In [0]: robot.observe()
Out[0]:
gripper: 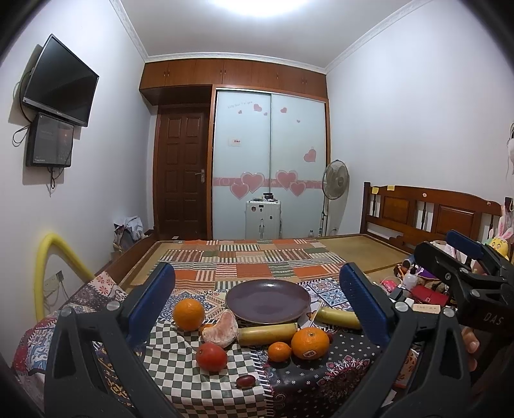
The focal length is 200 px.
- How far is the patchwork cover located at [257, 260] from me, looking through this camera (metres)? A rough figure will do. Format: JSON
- {"estimate_m": 1.2}
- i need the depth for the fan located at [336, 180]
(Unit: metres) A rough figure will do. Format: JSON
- {"estimate_m": 2.0}
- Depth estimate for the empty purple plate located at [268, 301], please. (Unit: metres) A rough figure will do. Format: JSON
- {"estimate_m": 0.4}
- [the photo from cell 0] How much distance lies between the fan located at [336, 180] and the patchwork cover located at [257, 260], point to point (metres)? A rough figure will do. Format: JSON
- {"estimate_m": 1.3}
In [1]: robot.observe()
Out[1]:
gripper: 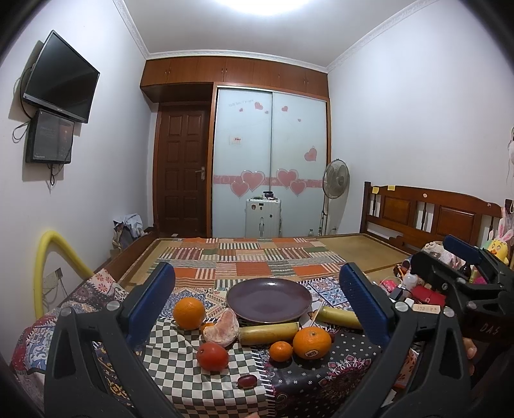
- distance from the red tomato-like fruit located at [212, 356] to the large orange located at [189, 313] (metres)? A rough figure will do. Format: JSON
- {"estimate_m": 0.1}
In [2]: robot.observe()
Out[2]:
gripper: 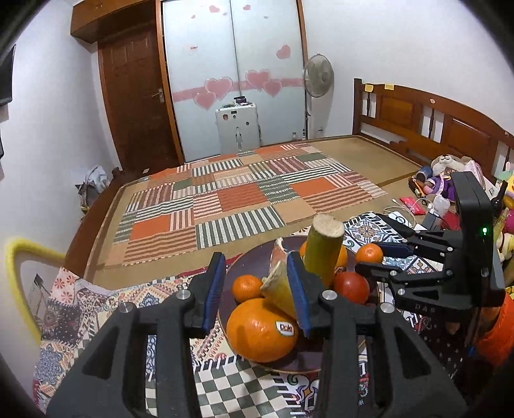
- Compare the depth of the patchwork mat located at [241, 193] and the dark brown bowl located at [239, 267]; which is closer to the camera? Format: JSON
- {"estimate": "dark brown bowl"}
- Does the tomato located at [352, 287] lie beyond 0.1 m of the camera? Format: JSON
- {"estimate": true}
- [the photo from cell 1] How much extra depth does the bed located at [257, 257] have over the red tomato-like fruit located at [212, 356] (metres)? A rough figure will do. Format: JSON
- {"estimate_m": 1.0}
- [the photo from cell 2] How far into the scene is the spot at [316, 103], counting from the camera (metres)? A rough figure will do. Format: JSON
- {"estimate_m": 1.9}
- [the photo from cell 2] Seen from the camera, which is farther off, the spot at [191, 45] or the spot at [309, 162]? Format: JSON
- {"estimate": "spot at [191, 45]"}
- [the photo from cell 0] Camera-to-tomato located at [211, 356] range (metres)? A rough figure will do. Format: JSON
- {"estimate_m": 0.2}
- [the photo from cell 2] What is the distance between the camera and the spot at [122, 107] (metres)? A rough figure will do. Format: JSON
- {"estimate_m": 1.8}
